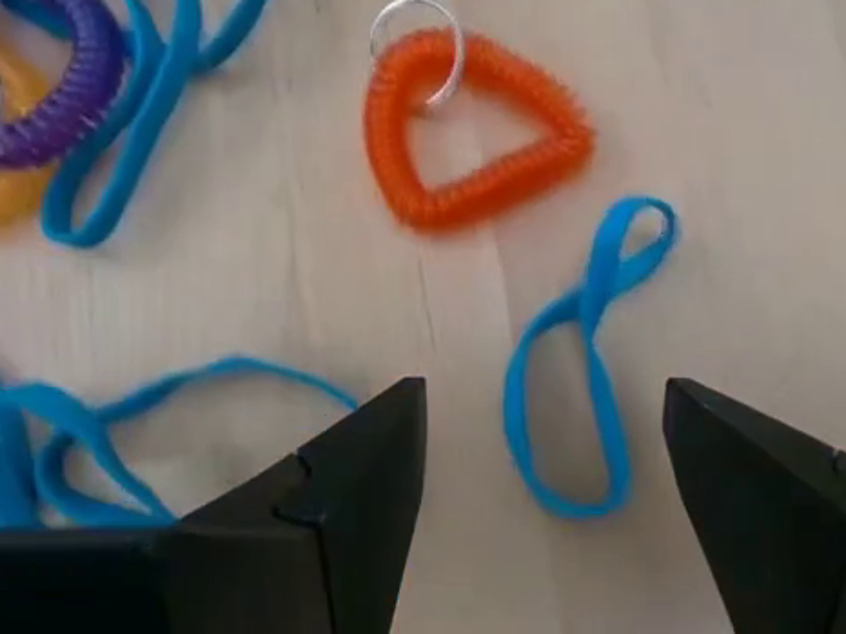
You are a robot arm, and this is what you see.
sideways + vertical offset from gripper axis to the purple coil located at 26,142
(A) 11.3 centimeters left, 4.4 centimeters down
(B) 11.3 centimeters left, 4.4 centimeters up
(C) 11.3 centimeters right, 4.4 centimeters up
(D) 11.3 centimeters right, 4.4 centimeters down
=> (B)
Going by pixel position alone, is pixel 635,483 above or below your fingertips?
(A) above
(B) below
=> (B)
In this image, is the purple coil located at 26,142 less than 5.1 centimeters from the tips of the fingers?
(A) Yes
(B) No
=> (B)
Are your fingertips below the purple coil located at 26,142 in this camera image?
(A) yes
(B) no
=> (A)
